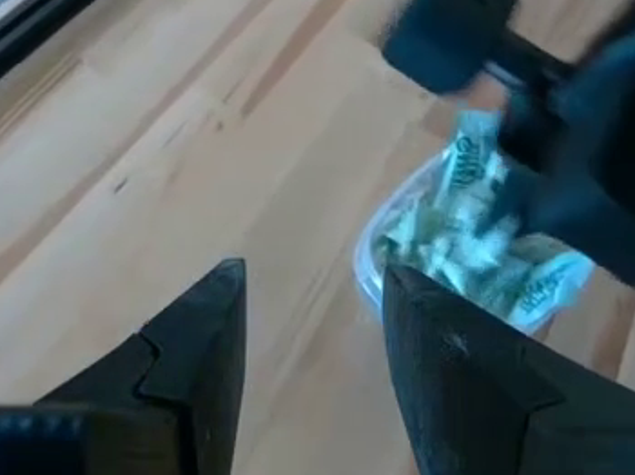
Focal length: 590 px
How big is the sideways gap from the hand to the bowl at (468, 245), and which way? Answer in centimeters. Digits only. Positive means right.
9.0
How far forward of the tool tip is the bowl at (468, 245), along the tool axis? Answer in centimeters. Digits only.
17.4
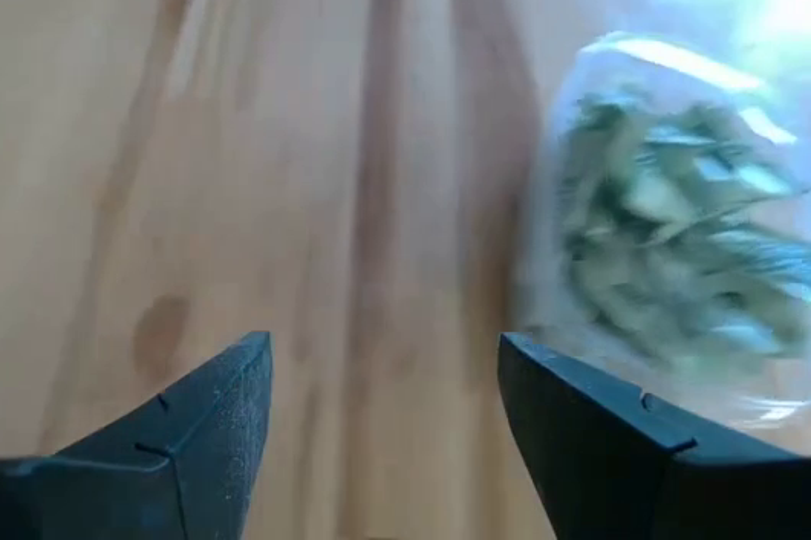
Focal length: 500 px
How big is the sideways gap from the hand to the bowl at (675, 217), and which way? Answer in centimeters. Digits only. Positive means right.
10.1
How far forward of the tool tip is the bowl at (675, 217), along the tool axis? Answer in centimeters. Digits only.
6.5
